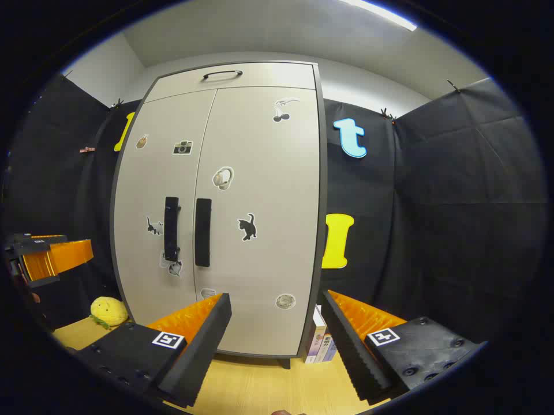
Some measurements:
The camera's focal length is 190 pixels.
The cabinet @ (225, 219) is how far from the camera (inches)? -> It's 14.4 in away.
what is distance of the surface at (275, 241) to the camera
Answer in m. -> About 0.364 m from the camera.
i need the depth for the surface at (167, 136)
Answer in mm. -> It's roughly 369 mm from the lens.
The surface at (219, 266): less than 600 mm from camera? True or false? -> True.
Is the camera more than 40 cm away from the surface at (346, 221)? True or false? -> True.
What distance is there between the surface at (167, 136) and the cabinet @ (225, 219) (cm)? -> Just about 28.5 cm.
